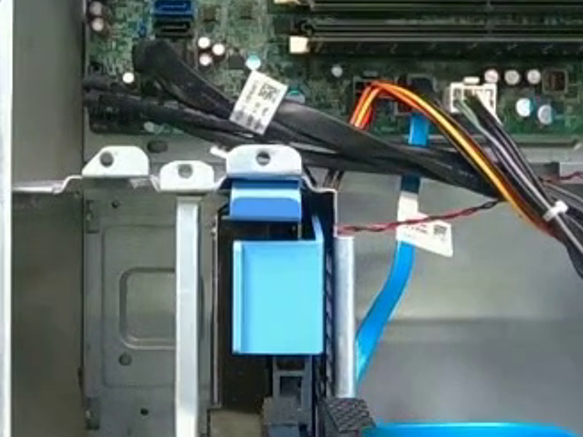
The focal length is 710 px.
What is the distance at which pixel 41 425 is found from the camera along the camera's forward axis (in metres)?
0.24

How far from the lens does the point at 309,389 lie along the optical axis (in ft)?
0.56

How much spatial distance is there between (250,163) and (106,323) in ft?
0.60

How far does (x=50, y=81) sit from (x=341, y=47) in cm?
11.3

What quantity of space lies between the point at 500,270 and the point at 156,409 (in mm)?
167

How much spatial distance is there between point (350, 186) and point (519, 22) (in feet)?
0.33

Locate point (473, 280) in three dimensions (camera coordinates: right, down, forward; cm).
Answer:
(8.2, 2.8, 32.7)

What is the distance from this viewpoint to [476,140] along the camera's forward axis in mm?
262

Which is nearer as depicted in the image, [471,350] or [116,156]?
[116,156]

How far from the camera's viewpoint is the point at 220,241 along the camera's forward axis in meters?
0.17

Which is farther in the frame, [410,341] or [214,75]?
[410,341]

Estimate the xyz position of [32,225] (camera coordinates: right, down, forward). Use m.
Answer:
(-0.089, 0.002, 0.241)

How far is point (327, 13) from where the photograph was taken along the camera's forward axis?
0.29m

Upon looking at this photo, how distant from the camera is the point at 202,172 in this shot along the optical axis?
0.530 ft

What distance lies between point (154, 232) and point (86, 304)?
4.4 cm

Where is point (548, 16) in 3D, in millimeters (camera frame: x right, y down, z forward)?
(109, -85, 297)

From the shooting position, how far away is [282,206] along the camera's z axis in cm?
16.1

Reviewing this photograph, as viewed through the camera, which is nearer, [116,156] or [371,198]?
[116,156]

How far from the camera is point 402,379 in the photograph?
1.076 ft

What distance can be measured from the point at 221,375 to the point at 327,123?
0.10 m

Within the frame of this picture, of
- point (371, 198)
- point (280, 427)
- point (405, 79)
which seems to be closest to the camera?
point (280, 427)

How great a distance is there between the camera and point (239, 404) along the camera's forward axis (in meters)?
0.17

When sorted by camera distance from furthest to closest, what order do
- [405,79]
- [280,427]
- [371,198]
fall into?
1. [371,198]
2. [405,79]
3. [280,427]
